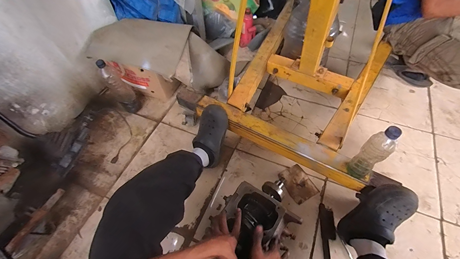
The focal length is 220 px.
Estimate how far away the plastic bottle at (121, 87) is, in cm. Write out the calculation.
Opposite edges: (95, 61), (139, 110)
Actual size ≈ 30.3 cm
Size in the image = √((139 − 95)² + (110 − 61)²) = 66 px
Distance from the camera = focal length × actual size / size in the image = 220 × 30.3 / 66 = 101.0 cm
